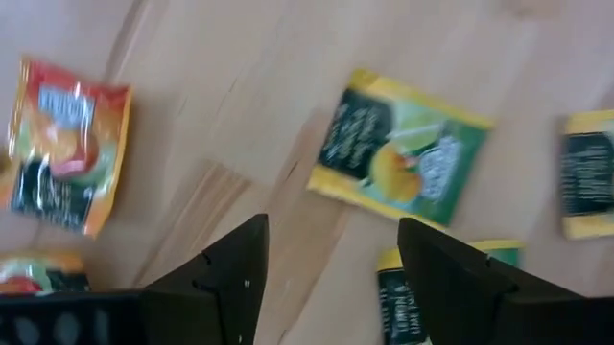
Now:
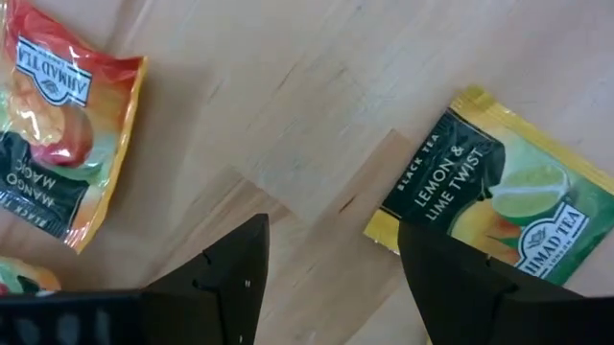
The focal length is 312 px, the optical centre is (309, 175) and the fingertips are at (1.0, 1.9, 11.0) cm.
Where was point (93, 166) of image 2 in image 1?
[99, 171]
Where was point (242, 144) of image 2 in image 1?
[209, 138]
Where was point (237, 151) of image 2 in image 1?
[206, 144]
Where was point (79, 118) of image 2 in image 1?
[87, 136]
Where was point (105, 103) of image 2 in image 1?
[105, 122]
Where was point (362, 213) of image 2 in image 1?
[305, 171]
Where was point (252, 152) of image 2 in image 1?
[217, 142]
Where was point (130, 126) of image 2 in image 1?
[125, 137]
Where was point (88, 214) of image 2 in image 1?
[98, 209]
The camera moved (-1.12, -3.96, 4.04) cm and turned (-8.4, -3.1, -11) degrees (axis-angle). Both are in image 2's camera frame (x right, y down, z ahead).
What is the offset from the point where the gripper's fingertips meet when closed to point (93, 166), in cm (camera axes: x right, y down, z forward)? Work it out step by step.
Match in image 1: (99, 171)
Lens distortion: small
With the camera's turn undone = (99, 171) rotated by (8.4, 3.1, 11) degrees = (127, 88)
Shift in y = 88 − 166 = -78 px
Pixels from centre = 88 − 175 = -87 px
Depth = (focal length × move down − pixels from centre × move ahead) ÷ shift = (312 × (-3.96) − (-87) × 4.04) ÷ (-78) = (-1235.52 − (-351.48)) ÷ (-78) = -884.04 ÷ (-78) = 11.3 cm
Right of the camera = (x − centre x) × depth ÷ focal length = (93 − 309) × 11.3 ÷ 312 = -7.8 cm
Down from the camera = (y − centre y) × depth ÷ focal length = (166 − 175) × 11.3 ÷ 312 = -0.3 cm
Offset = (right, down, depth) − fingertips = (-7.8, -0.3, 11.3) − (1.0, 1.9, 11.0) = (-8.8, -2.2, 0.3) cm
Would closing now pinch that exact spot? no
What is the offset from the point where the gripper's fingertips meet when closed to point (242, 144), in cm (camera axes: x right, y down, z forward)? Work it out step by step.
Match in image 1: (209, 138)
Lens distortion: small
With the camera's turn undone = (209, 138) rotated by (8.4, 3.1, 11) degrees = (238, 74)
Shift in y = 74 − 144 = -70 px
Pixels from centre = 74 − 175 = -101 px
Depth = (focal length × move down − pixels from centre × move ahead) ÷ shift = (312 × (-3.96) − (-101) × 4.04) ÷ (-70) = (-1235.52 − (-408.04)) ÷ (-70) = -827.48 ÷ (-70) = 11.8 cm
Right of the camera = (x − centre x) × depth ÷ focal length = (242 − 309) × 11.8 ÷ 312 = -2.5 cm
Down from the camera = (y − centre y) × depth ÷ focal length = (144 − 175) × 11.8 ÷ 312 = -1.2 cm
Offset = (right, down, depth) − fingertips = (-2.5, -1.2, 11.8) − (1.0, 1.9, 11.0) = (-3.5, -3.1, 0.8) cm
Would closing now pinch that exact spot? no
